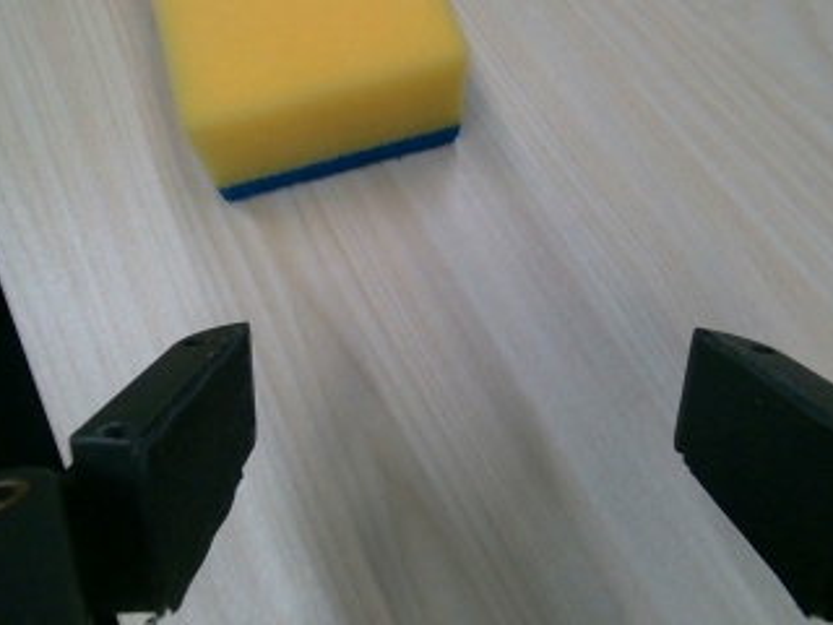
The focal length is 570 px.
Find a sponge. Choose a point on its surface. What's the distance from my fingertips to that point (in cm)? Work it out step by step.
Where the fingertips would meet: pixel (455, 345), depth ≈ 11.2 cm
Sponge: pixel (308, 79), depth ≈ 13.0 cm
Forward = object depth - fingertip depth = 13.0 - 11.2 = 1.8 cm
Right of the fingertips ≈ -3.2 cm
Down from the fingertips ≈ -6.0 cm
Straight-line distance = sqrt(forward^2 + right^2 + down^2) = sqrt(1.8^2 + (-3.2)^2 + (-6.0)^2) = 7.0 cm
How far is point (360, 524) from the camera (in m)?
0.133
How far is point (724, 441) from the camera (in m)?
0.083
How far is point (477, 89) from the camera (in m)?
0.170
